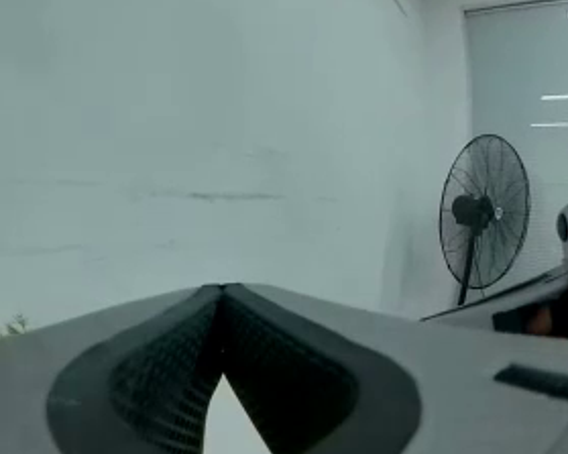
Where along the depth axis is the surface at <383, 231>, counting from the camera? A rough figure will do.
Approximately 159 cm.
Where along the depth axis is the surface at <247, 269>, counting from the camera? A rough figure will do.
Approximately 79 cm.
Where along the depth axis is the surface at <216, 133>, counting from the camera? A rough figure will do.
Approximately 62 cm.
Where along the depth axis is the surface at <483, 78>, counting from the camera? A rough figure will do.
Approximately 192 cm.
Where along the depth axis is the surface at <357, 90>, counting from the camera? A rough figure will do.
Approximately 115 cm.
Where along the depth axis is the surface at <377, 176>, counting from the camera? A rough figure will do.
Approximately 142 cm.
